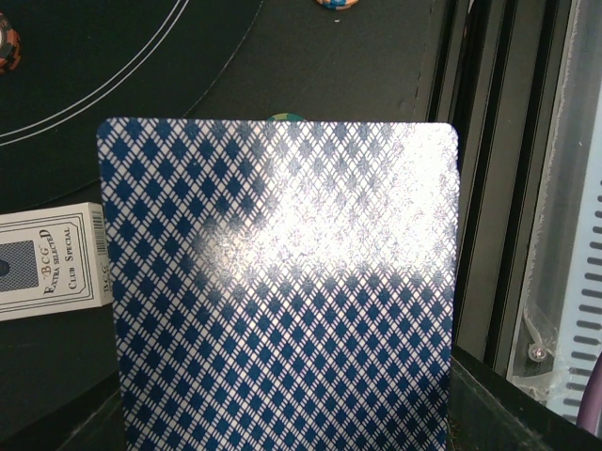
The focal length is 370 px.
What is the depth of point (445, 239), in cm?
7.1
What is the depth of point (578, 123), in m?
0.258
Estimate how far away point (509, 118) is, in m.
0.259
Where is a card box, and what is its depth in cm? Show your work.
Pixel: (47, 258)
Opposite edges: (44, 209), (57, 312)
Span in the image = √((57 − 44)² + (312 − 209)²) = 104 px
Real span ≈ 6.3 cm
Distance = focal length × real span / span in the image = 370 × 6.3 / 104 = 22.4 cm
